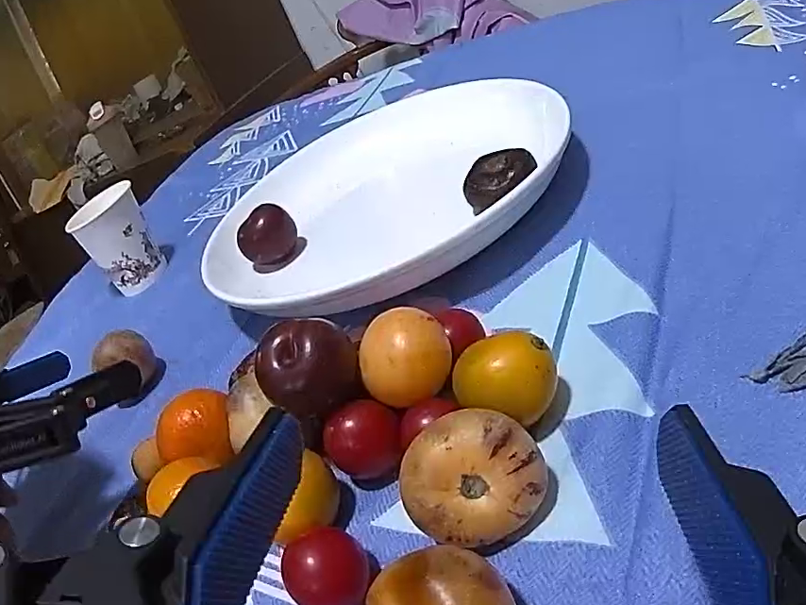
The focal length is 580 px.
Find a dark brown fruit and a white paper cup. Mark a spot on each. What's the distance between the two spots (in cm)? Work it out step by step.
Dark brown fruit: pixel (517, 162), depth ≈ 31.3 cm
White paper cup: pixel (109, 226), depth ≈ 40.7 cm
Offset across the image ≈ 32.7 cm
Depth offset = 40.7 − 31.3 = 9.4 cm
Total distance = √(offset across the image² + depth offset²) = √(32.7² + 9.4²) = 34.0 cm
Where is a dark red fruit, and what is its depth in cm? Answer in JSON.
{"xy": [324, 567], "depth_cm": 16.4}
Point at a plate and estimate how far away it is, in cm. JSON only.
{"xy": [376, 201], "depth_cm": 39.8}
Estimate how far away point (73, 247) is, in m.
1.42
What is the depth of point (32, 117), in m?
1.48
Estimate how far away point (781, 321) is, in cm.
20.8
